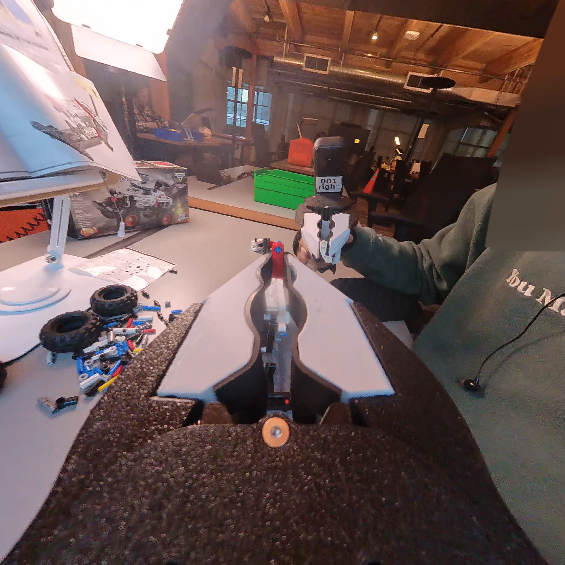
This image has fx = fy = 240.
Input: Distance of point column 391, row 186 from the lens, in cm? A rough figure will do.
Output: Roughly 471 centimetres.
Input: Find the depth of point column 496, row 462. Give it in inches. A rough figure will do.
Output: Roughly 9 inches.
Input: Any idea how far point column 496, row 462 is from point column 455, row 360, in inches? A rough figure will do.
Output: Roughly 4 inches.
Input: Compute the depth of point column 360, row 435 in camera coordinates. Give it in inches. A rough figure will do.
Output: Roughly 2 inches.
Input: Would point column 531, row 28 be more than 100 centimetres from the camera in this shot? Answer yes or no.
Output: Yes.
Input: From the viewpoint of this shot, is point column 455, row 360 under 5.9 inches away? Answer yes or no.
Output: No.
